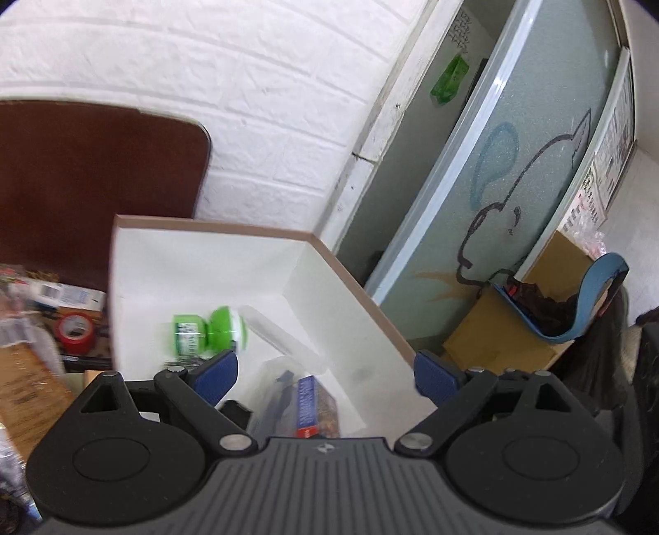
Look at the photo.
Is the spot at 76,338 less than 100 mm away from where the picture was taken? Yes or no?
No.
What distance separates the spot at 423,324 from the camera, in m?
It's roughly 0.862 m from the lens.
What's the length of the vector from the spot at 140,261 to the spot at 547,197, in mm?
1102 mm
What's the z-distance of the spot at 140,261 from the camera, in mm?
Roughly 307 mm.
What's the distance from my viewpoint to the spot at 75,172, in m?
Its depth is about 0.222 m.
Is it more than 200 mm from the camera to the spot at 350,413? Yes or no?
Yes.
